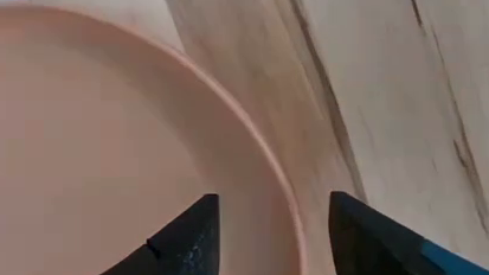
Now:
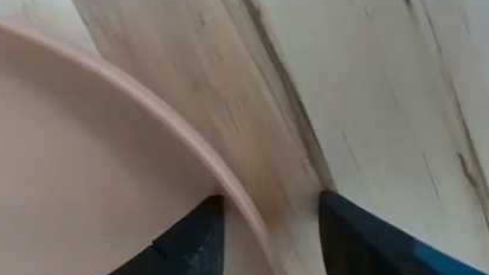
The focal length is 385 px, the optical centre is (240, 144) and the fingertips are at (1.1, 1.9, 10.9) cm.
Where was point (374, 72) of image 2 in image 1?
[391, 73]
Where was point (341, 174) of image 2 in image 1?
[360, 151]
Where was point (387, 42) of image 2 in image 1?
[402, 50]
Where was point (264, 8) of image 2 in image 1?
[311, 21]
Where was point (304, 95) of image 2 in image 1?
[336, 87]
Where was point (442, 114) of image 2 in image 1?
[442, 109]
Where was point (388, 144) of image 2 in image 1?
[399, 129]
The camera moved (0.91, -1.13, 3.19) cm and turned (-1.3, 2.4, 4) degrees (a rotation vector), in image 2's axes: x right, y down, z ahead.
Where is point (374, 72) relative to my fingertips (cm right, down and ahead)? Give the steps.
Same point in image 1: (391, 73)
Lens distortion: small
With the camera's turn undone = (391, 73) rotated by (1.3, -2.4, -4) degrees = (368, 55)
Shift in y = 55 − 72 = -17 px
Pixels from centre = 55 − 144 = -89 px
Depth = (focal length × move down − pixels from centre × move ahead) / shift = (385 × (-1.13) − (-89) × 3.19) / (-17) = (-435.05 − (-283.91)) / (-17) = -151.14 / (-17) = 8.9 cm
Right of the camera = (x − centre x) × depth / focal length = (374 − 240) × 8.9 / 385 = 3.1 cm
Down from the camera = (y − centre y) × depth / focal length = (72 − 144) × 8.9 / 385 = -1.7 cm
From the fingertips = (right, down, depth) − fingertips = (3.1, -1.7, 8.9) − (1.1, 1.9, 10.9) = (2.0, -3.6, -2.0) cm
Between the fingers? no
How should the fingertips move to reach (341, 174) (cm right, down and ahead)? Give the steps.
Same point in image 1: (360, 151)
Lens distortion: small
With the camera's turn undone = (360, 151) rotated by (1.3, -2.4, -4) degrees = (342, 135)
Shift in y = 135 − 174 = -39 px
Pixels from centre = 135 − 144 = -9 px
Depth = (focal length × move down − pixels from centre × move ahead) / shift = (385 × (-1.13) − (-9) × 3.19) / (-39) = (-435.05 − (-28.71)) / (-39) = -406.34 / (-39) = 10.4 cm
Right of the camera = (x − centre x) × depth / focal length = (341 − 240) × 10.4 / 385 = 2.7 cm
Down from the camera = (y − centre y) × depth / focal length = (174 − 144) × 10.4 / 385 = 0.8 cm
From the fingertips = (right, down, depth) − fingertips = (2.7, 0.8, 10.4) − (1.1, 1.9, 10.9) = (1.6, -1.1, -0.5) cm
Between the fingers? maybe
